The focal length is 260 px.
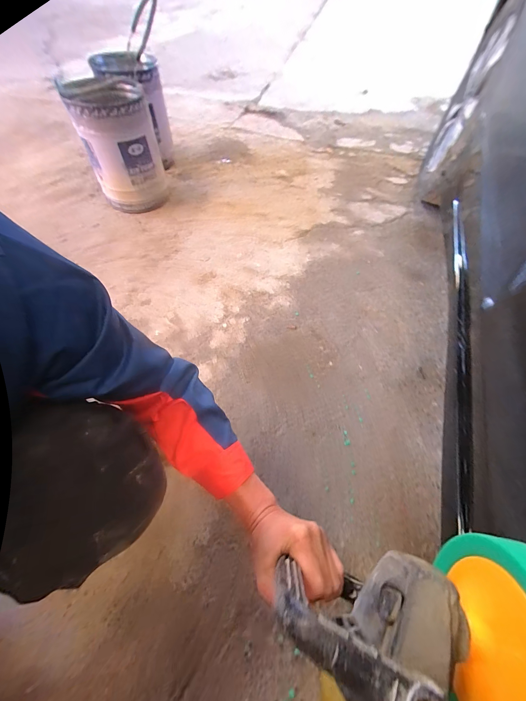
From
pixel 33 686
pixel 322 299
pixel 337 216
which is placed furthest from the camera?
pixel 337 216

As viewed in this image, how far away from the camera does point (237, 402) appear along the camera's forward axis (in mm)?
688

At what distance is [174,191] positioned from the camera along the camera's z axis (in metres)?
1.188

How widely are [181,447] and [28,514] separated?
19.7 centimetres

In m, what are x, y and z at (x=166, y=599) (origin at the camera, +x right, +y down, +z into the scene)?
(-0.178, 0.461, 0.480)

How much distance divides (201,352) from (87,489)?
57.3 cm

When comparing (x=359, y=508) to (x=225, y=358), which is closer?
(x=359, y=508)

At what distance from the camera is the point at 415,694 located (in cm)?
16.3

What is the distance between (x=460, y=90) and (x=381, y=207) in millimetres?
579

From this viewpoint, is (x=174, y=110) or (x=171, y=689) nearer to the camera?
(x=171, y=689)

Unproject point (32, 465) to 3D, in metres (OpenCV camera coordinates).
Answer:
(-0.170, 0.085, 0.191)

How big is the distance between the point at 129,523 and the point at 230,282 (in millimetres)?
791

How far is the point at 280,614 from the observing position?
7.70 inches

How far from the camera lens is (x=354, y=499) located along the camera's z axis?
57.6 cm

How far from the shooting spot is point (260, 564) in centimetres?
29.2

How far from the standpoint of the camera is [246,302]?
0.859 meters

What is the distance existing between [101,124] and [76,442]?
1049 mm

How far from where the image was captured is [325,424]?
662mm

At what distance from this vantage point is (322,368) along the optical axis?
2.437ft

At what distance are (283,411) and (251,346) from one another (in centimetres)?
21.6

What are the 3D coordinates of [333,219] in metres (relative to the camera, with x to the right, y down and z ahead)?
(0.316, -0.590, 1.166)

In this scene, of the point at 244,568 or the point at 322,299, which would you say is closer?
the point at 244,568

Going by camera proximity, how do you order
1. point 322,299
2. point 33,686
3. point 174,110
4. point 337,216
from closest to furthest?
point 33,686 < point 322,299 < point 337,216 < point 174,110
